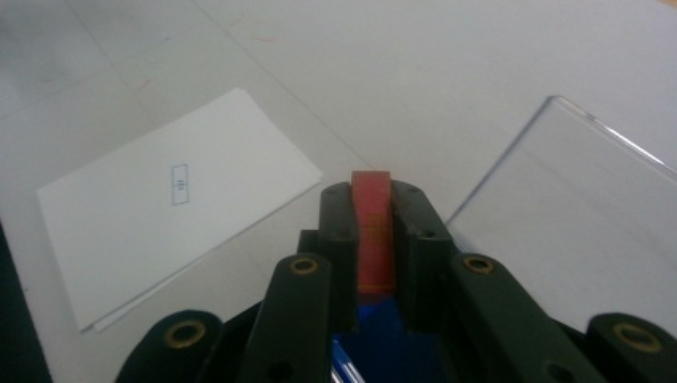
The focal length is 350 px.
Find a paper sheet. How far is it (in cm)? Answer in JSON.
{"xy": [142, 211], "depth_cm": 21.1}
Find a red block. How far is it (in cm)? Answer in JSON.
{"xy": [369, 182], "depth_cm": 10.9}
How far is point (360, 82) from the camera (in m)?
0.261
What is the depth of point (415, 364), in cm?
14.9
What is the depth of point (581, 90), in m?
0.249
